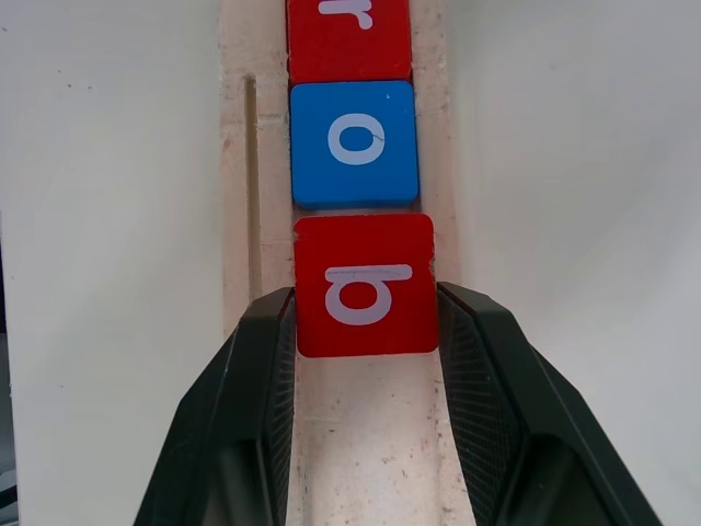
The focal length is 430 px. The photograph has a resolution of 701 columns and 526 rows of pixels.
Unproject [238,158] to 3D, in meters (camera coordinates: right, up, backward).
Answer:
(-0.027, 0.027, -0.111)

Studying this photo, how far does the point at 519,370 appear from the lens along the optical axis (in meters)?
0.06

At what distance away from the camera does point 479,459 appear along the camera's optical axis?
0.07 m

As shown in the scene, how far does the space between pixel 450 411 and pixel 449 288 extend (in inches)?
1.04

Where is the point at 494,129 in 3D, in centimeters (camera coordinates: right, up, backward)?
(4.1, 3.6, -11.7)

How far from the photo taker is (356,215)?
9.9 centimetres

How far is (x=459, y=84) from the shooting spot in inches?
4.57

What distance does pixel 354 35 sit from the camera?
0.10m

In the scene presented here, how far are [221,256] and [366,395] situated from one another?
0.05 m

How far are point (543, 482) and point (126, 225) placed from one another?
11.8 centimetres

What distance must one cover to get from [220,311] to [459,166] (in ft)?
0.25

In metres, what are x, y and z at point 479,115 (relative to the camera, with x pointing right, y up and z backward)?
(0.037, 0.040, -0.117)

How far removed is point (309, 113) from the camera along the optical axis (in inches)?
4.03

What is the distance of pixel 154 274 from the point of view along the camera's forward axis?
0.406 feet

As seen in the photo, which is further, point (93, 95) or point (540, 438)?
point (93, 95)

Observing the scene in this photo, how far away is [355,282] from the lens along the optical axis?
96 mm

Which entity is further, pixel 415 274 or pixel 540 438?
pixel 415 274

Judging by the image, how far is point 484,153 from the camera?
4.61 inches

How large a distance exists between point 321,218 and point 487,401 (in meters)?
0.05

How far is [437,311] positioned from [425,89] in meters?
0.06

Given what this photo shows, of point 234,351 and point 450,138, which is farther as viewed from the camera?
point 450,138
